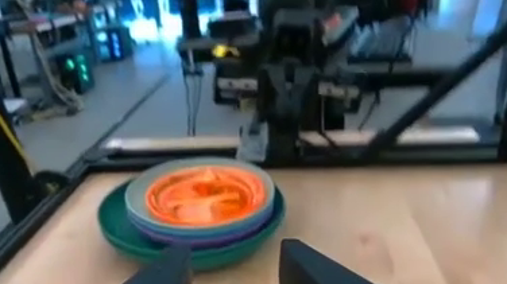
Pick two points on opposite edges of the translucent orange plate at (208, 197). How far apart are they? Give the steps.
True span ≈ 16.1 cm
Opposite edges: (146, 196), (266, 196)
Apparent span = 266 - 146 = 120 px
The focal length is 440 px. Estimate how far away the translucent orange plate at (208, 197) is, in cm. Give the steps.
Depth = focal length × true span / apparent span = 440 × 16.1 / 120 = 59.0 cm
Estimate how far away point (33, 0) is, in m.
4.91
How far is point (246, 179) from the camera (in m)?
0.61
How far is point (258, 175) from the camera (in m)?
0.61
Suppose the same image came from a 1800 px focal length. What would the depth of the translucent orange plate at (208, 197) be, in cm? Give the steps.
Depth = focal length × true span / apparent span = 1800 × 16.1 / 120 = 241.5 cm
